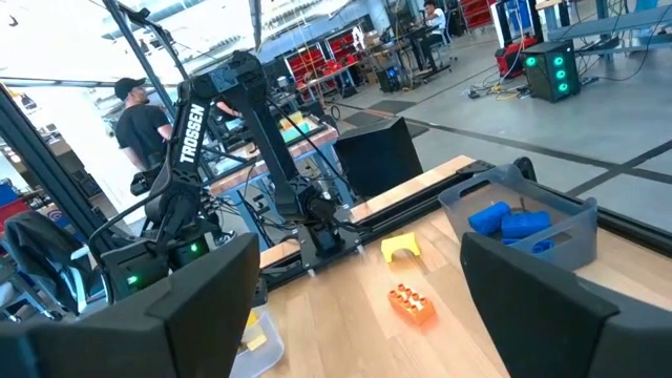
What's the range from the camera to the surface at column 565, row 60? In m, please.
Answer: 3.18 m.
From this vantage point, how far off is the surface at column 603, row 142? In m, please.
Answer: 2.32 m.
Work out how far the surface at column 631, row 64 is from the camera's viewpoint. In m, please.
Answer: 3.33 m.
please estimate depth for the surface at column 481, row 108
In m, please.
Answer: 4.00 m.
